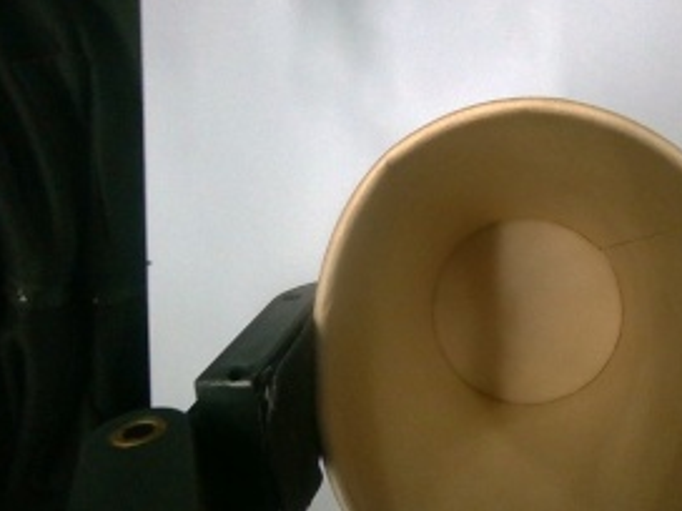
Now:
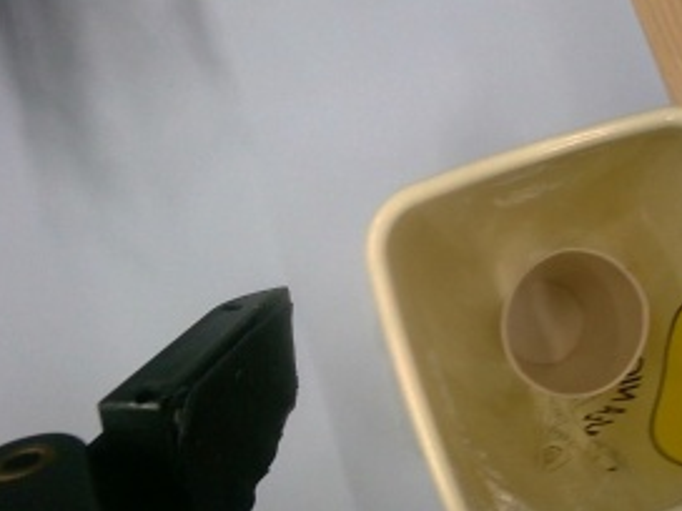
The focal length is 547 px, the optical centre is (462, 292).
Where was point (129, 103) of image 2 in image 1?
out of view
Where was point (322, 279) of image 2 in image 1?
hidden
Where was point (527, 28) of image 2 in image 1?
out of view
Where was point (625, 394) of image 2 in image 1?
out of view
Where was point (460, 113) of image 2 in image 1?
out of view
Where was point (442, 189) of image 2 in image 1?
out of view
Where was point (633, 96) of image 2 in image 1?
out of view
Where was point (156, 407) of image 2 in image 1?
on the gripper
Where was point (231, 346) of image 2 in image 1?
on the gripper
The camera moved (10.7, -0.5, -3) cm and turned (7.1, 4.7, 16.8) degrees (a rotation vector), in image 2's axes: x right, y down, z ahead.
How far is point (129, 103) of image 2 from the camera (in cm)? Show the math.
Same point in image 1: out of view, so can't triangulate
Depth ≈ 35.5 cm
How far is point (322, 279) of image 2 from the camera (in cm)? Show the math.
Same point in image 1: hidden, so can't triangulate
Depth ≈ 35.2 cm
